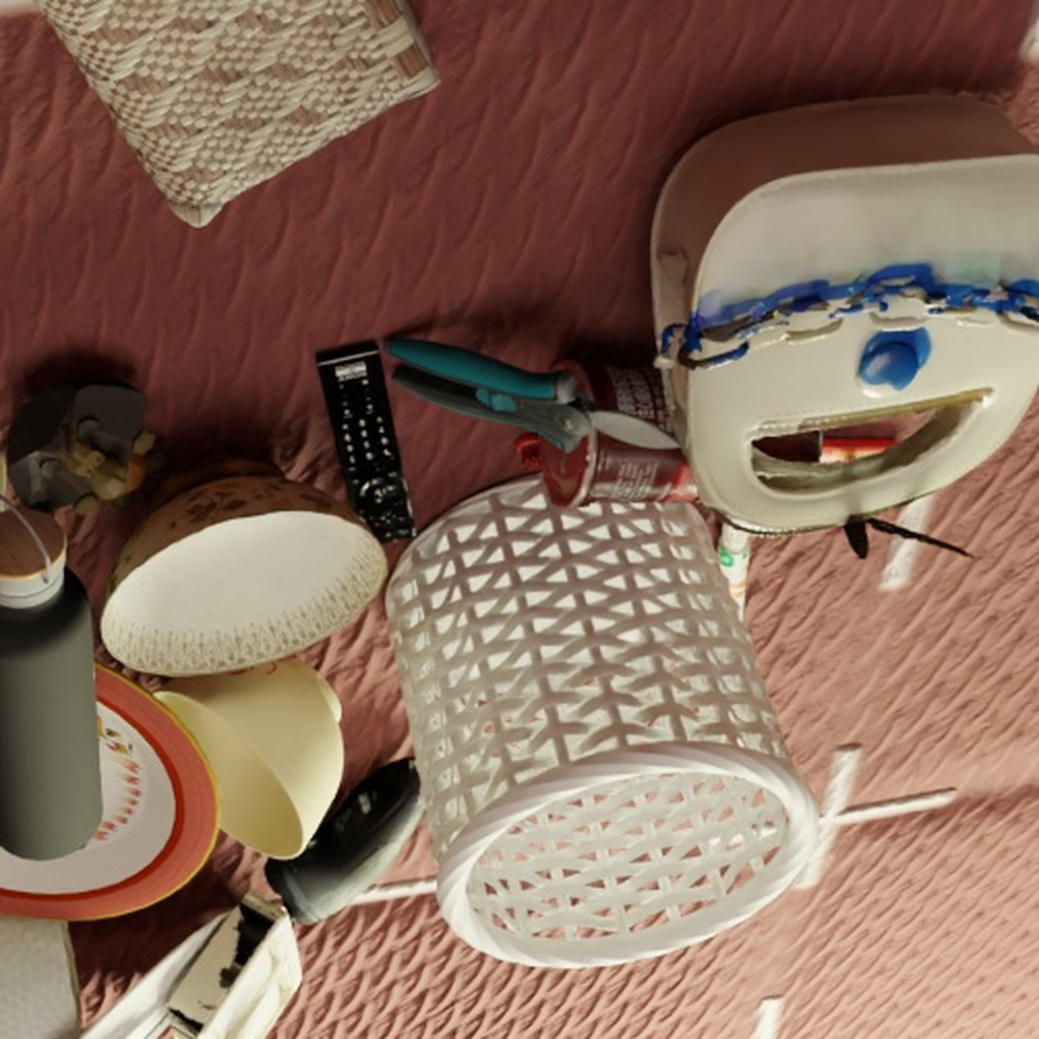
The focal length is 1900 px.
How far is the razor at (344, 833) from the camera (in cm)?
115.8
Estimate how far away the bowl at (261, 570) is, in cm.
93.0
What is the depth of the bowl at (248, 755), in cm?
103.9
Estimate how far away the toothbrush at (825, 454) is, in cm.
98.1
